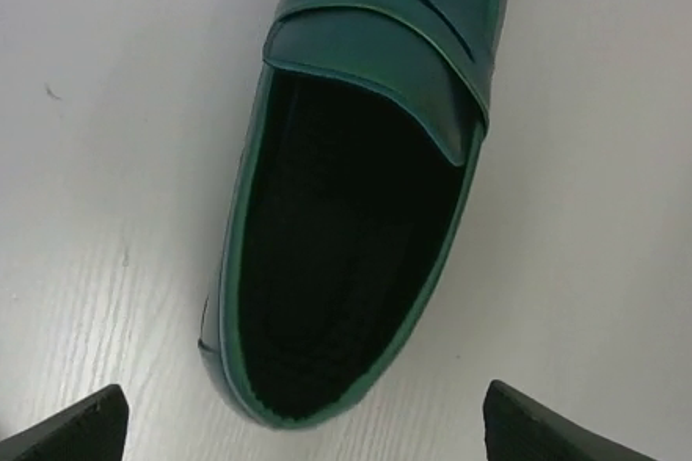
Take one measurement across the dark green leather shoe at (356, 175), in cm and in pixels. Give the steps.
Actual span ≈ 8.0 cm
Opposite edges: (246, 150), (464, 200)
Span in the image = √((464 − 246)² + (200 − 150)²) = 224 px
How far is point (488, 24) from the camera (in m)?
0.22
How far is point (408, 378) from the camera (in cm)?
30.6
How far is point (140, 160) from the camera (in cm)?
27.4
